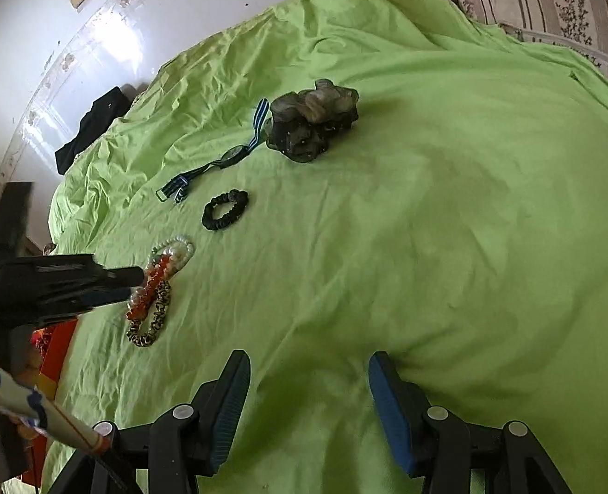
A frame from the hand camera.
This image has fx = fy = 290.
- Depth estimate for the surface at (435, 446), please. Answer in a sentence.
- In camera coordinates, the surface at (435, 446) has a depth of 5.7 centimeters.
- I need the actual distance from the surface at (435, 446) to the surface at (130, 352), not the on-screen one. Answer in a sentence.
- The segment joining the surface at (435, 446) and the surface at (130, 352) has a length of 23.8 centimeters.
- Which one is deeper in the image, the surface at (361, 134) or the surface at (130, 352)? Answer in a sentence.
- Out of the surface at (130, 352) and the surface at (361, 134), the one further from the camera is the surface at (361, 134).
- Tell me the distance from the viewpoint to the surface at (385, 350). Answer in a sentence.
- The surface at (385, 350) is at a depth of 10.9 centimeters.
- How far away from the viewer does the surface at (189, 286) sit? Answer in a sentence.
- The camera depth at the surface at (189, 286) is 21.6 centimeters.
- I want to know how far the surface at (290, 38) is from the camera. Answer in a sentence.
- From the lens, the surface at (290, 38) is about 37.5 centimeters away.
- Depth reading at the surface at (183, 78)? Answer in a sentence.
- Judging by eye, the surface at (183, 78) is 42.3 centimeters from the camera.
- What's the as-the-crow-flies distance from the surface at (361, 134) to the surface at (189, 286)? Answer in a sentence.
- The estimated distance from the surface at (189, 286) to the surface at (361, 134) is 19.8 centimeters.
